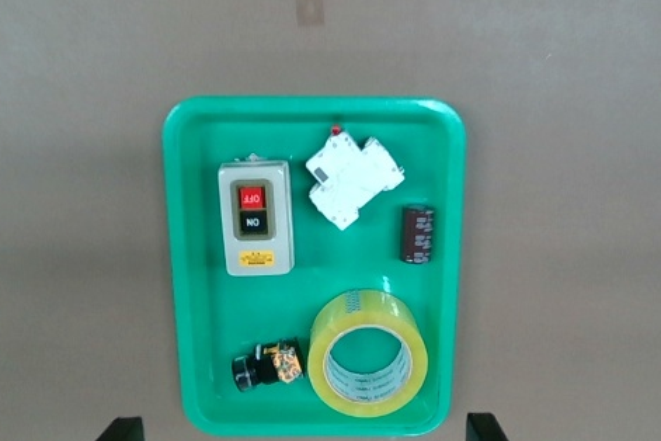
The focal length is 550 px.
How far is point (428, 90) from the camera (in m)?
0.484
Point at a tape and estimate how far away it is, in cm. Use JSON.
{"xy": [358, 395], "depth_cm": 51.9}
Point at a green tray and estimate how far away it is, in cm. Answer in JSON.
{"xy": [228, 312], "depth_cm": 53.8}
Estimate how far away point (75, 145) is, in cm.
49.7
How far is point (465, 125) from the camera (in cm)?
49.3
